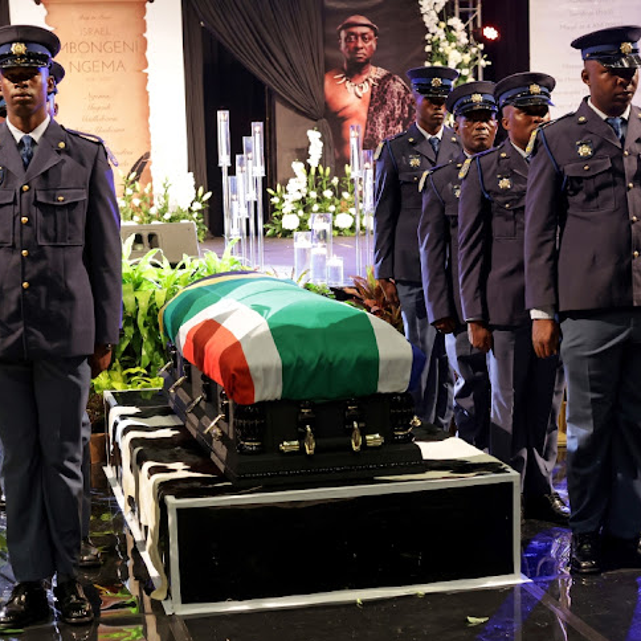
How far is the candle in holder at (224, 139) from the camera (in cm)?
760.9
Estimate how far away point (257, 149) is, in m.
7.684
